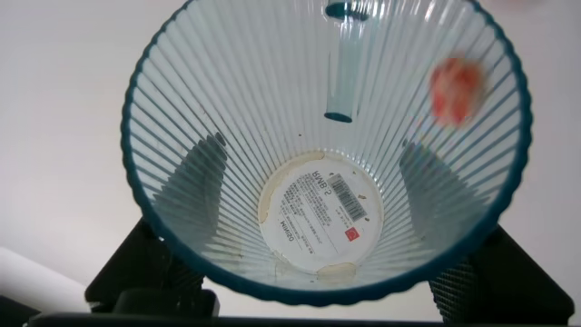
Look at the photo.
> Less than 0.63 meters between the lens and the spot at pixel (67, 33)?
yep
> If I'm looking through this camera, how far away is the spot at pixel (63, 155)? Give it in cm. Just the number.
35.8
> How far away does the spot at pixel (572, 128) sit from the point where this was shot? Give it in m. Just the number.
0.320
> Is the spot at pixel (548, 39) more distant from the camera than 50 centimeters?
nope
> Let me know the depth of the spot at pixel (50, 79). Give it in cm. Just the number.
34.5
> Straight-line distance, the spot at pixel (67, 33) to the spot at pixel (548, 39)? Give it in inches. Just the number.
20.7
